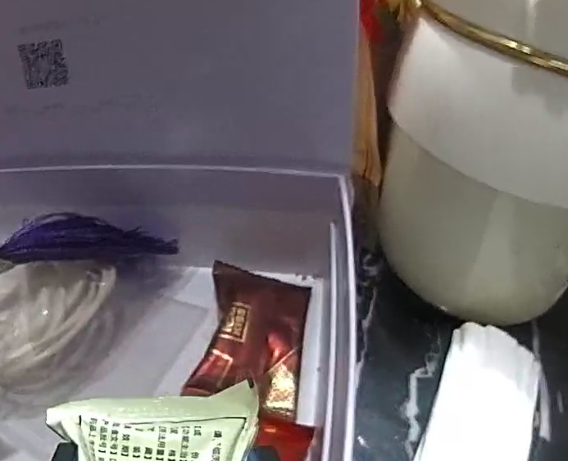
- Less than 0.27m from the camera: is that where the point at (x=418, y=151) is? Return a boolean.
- true
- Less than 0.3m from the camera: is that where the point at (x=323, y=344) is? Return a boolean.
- true
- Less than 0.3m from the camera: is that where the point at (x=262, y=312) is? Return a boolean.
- true
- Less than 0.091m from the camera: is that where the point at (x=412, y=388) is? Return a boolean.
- false
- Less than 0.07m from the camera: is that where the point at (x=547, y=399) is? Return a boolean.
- false
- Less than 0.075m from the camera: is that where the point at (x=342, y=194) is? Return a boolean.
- false
